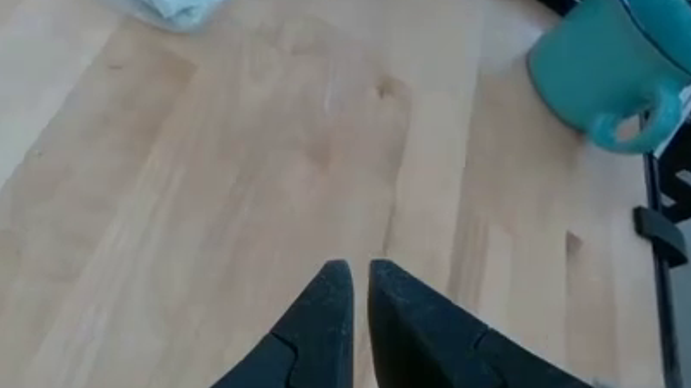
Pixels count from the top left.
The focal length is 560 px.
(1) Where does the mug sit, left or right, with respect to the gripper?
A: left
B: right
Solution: B
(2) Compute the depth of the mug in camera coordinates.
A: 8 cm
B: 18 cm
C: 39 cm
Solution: C
